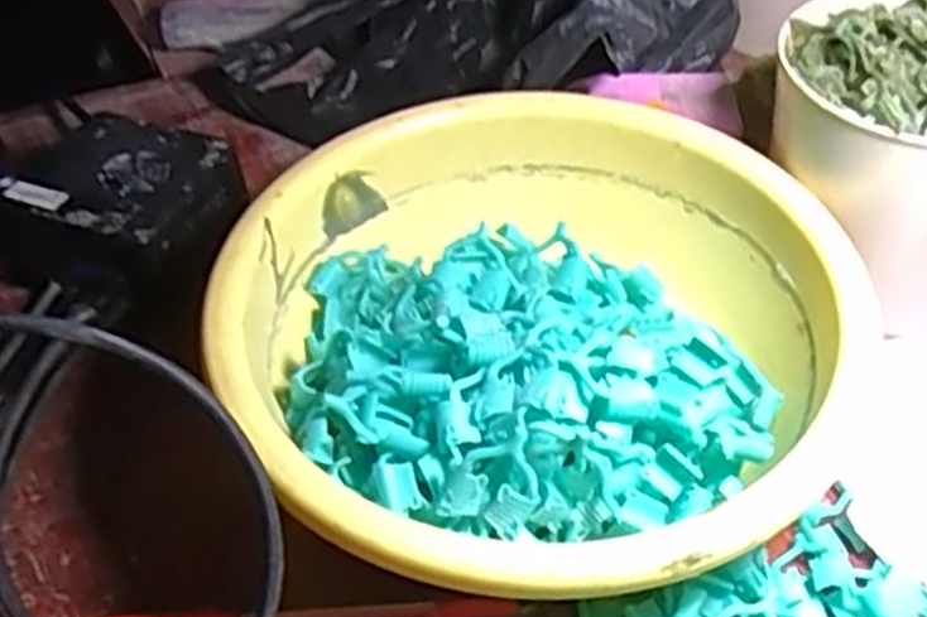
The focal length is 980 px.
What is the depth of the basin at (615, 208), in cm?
36.6
